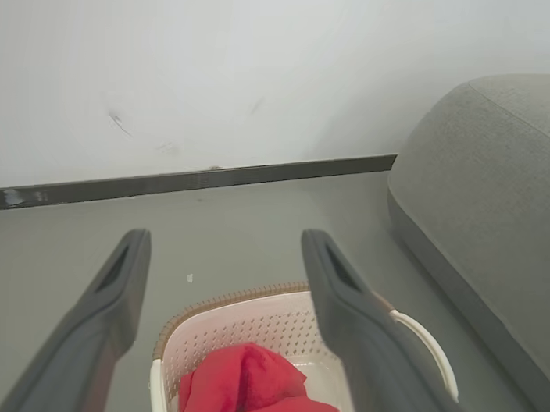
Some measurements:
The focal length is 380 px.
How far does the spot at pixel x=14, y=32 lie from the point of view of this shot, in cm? 48.9 cm, roughly.
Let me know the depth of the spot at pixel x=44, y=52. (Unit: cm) It's about 52.1 cm away.
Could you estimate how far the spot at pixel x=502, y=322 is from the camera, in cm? Approximately 54.6 cm.
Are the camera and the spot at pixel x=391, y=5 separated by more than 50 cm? yes
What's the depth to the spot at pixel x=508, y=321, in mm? About 535 mm.
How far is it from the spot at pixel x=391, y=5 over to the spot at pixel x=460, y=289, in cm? Approximately 49.7 cm.
